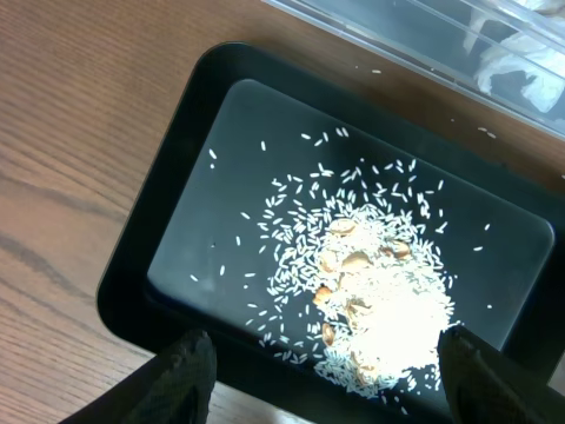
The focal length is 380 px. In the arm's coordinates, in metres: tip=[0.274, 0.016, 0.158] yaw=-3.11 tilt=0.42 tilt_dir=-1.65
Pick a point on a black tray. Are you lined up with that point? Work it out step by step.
Black tray: pixel (253, 99)
Spot straight below the gripper: (310, 252)
Gap right in the picture ≈ -0.038 m
Gap up in the picture ≈ 0.101 m
Picture right, in the arm's axes = (cos(yaw), sin(yaw)) = (cos(-3.11), sin(-3.11)) = (-1.000, -0.032)
Picture up, in the arm's axes = (-sin(yaw), cos(yaw)) = (0.032, -1.000)
Move = gap right * picture right + gap up * picture up = -0.038 * (-1.000, -0.032) + 0.101 * (0.032, -1.000) = (0.041, -0.100) m
Goal = tip + move = (0.274, 0.016) + (0.041, -0.100) = (0.315, -0.084) m
Length of the move = sqrt(0.041^2 + (-0.100)^2) = 0.108 m
Lined up (within 0.02 m)? 0.108 >= 0.02, so no
